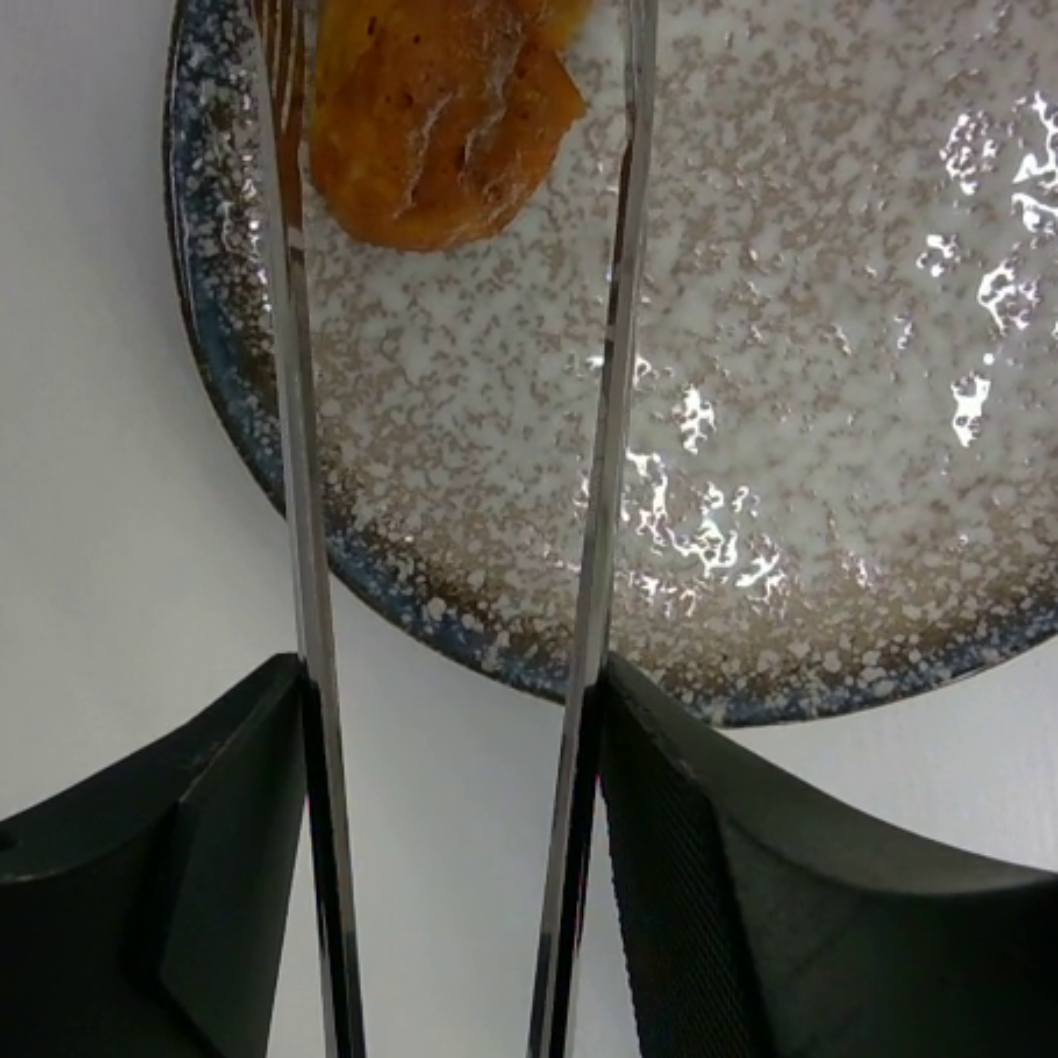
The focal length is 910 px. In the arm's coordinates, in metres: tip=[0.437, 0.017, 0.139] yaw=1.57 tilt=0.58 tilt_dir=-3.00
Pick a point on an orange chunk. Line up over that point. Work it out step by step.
Orange chunk: pixel (440, 105)
Where the gripper would land: (487, 511)
Error right in the image ≈ -0.008 m
Error up in the image ≈ 0.098 m
Image right, in the arm's axes = (cos(yaw), sin(yaw)) = (cos(1.57), sin(1.57)) = (0.001, 1.000)
Image up, in the arm's axes = (-sin(yaw), cos(yaw)) = (-1.000, 0.001)
Move = error right × image right + error up × image up = -0.008 × (0.001, 1.000) + 0.098 × (-1.000, 0.001) = (-0.098, -0.008) m
Goal = tip + move = (0.437, 0.017) + (-0.098, -0.008) = (0.339, 0.009) m
Length of the move = √((-0.098)² + (-0.008)²) = 0.098 m
Lined up already (within 0.02 m)? 0.098 ≥ 0.02, so no
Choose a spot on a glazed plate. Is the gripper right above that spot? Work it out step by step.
Glazed plate: pixel (987, 280)
Where the gripper would land: (487, 511)
Error right in the image ≈ 0.123 m
Error up in the image ≈ 0.062 m
Image right, in the arm's axes = (cos(yaw), sin(yaw)) = (cos(1.57), sin(1.57)) = (0.001, 1.000)
Image up, in the arm's axes = (-sin(yaw), cos(yaw)) = (-1.000, 0.001)
Move = error right × image right + error up × image up = 0.123 × (0.001, 1.000) + 0.062 × (-1.000, 0.001) = (-0.062, 0.123) m
Goal = tip + move = (0.437, 0.017) + (-0.062, 0.123) = (0.375, 0.140) m
Length of the move = √((-0.062)² + 0.123²) = 0.138 m
Lined up (within 0.02 m)? 0.138 ≥ 0.02, so no
